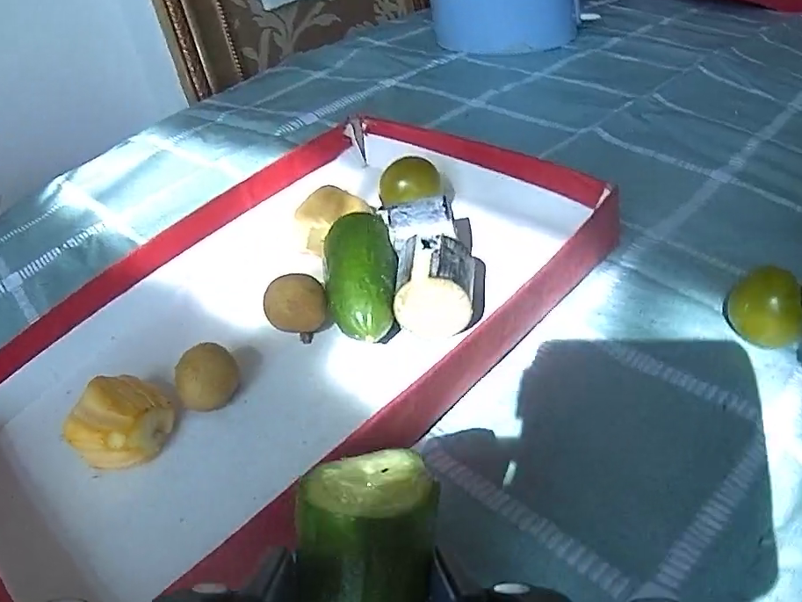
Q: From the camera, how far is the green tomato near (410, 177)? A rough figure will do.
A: I'd estimate 329 millimeters.
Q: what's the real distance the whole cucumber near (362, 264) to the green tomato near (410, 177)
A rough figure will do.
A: Roughly 81 millimeters.
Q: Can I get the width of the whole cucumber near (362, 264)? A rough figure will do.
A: About 30 millimeters, judging by the image.
